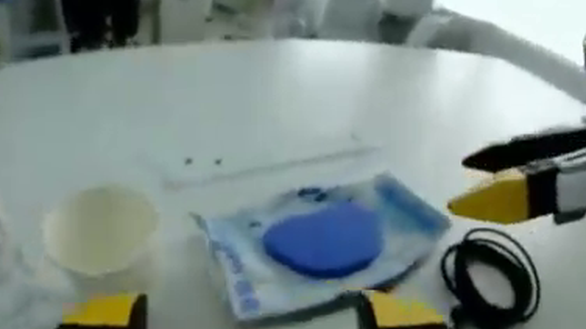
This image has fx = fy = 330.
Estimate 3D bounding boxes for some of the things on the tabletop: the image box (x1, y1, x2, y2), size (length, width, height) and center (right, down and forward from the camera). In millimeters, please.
- wet wipes pack: [193, 173, 450, 321], [208, 124, 20], [34, 60, 281] mm

